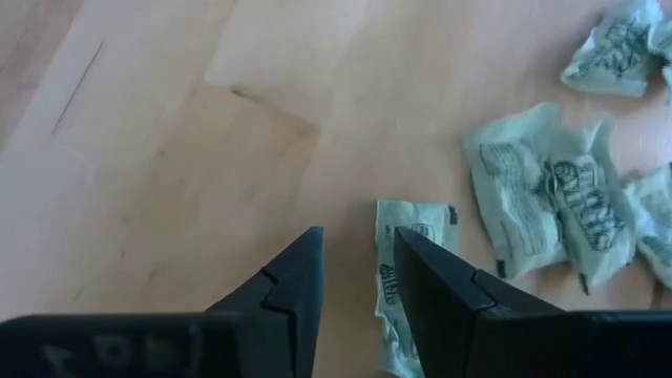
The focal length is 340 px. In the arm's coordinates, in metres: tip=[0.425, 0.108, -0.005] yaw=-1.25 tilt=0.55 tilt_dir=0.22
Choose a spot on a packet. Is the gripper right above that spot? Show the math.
Packet: at (386, 252)
Where the gripper would land: (364, 246)
Gap right in the picture ≈ 0.007 m
Gap up in the picture ≈ -0.002 m
Picture right, in the arm's axes = (cos(yaw), sin(yaw)) = (cos(-1.25), sin(-1.25)) = (0.315, -0.949)
Picture up, in the arm's axes = (-sin(yaw), cos(yaw)) = (0.949, 0.315)
Move = gap right * picture right + gap up * picture up = 0.007 * (0.315, -0.949) + (-0.002) * (0.949, 0.315) = (0.000, -0.007) m
Goal = tip + move = (0.425, 0.108) + (0.000, -0.007) = (0.425, 0.101) m
Distance to move = sqrt(0.000^2 + (-0.007)^2) = 0.007 m
Lined up (within 0.02 m)? 0.007 < 0.02, so yes
